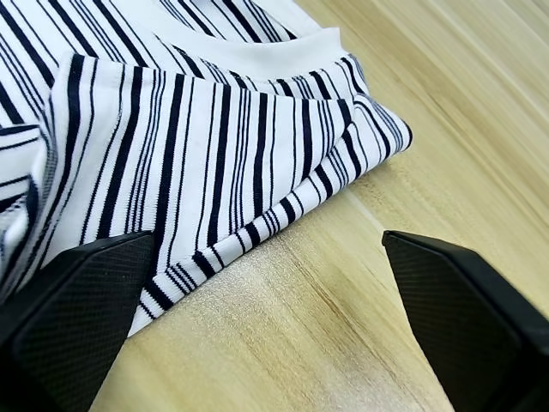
depth of the point at column 237, row 205
Answer in a sentence.
Answer:
The range from the camera to the point at column 237, row 205 is 4.2 inches.
What's the camera's distance to the point at column 371, row 319? Answer in a sentence.
Answer:
The point at column 371, row 319 sits 4.3 inches from the camera.
Where along the depth axis is the folded sleeve near column 258, row 164, counting from the camera? Answer in a sentence.
Answer:
The camera is separated from the folded sleeve near column 258, row 164 by 4.5 inches.
Which is farther out, the point at column 173, row 203 or the point at column 113, row 396? Answer in a sentence.
Answer:
Seen from the camera, of the point at column 173, row 203 and the point at column 113, row 396 the further one is the point at column 173, row 203.
the depth at the point at column 301, row 105? Answer in a sentence.
Answer:
The estimated depth of the point at column 301, row 105 from the camera is 5.1 inches.
Which one is more in the foreground, the point at column 396, row 333 or the point at column 237, row 16? Answer in a sentence.
Answer:
For the point at column 396, row 333 versus the point at column 237, row 16, closer to the camera is the point at column 396, row 333.
Between the folded sleeve near column 258, row 164 and the point at column 113, row 396, how far is it? Answer in a sentence.
Answer:
The distance separating the point at column 113, row 396 and the folded sleeve near column 258, row 164 is roughly 3.8 inches.
